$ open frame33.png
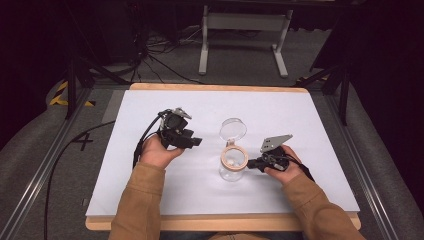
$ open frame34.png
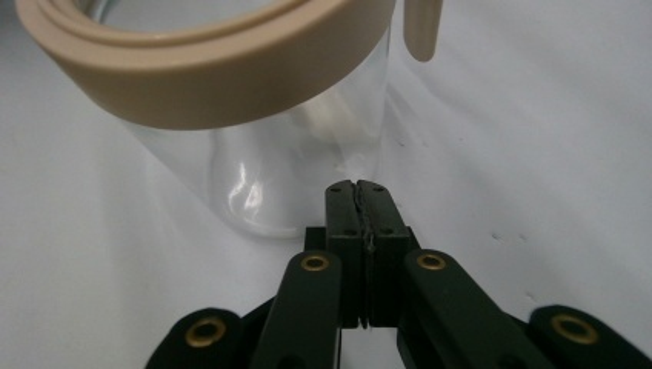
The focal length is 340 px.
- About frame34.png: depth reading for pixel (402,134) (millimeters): 150
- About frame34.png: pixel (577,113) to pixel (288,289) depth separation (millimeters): 85
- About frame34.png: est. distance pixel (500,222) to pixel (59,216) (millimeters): 187
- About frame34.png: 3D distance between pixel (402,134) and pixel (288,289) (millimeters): 106
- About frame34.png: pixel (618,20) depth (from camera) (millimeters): 170
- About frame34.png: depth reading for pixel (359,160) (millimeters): 141
